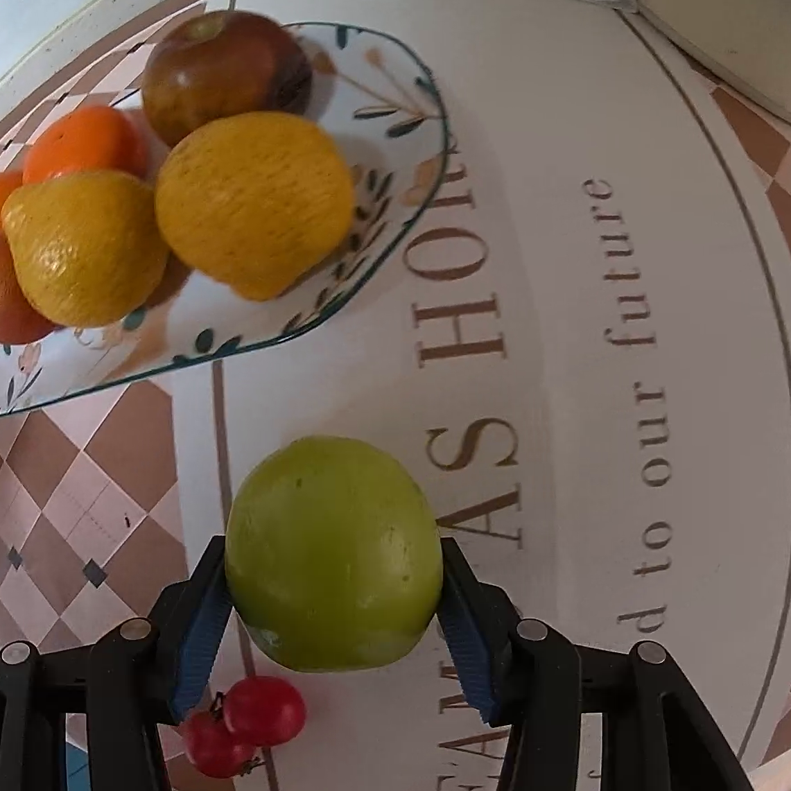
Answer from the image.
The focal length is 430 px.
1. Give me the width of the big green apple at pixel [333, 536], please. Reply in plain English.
49 millimeters wide.
